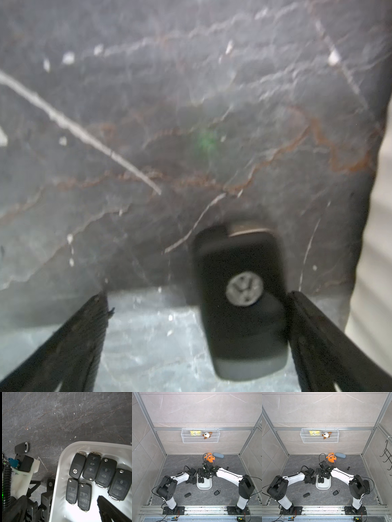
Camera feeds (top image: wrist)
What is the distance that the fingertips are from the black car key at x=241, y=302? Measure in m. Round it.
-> 0.02 meters
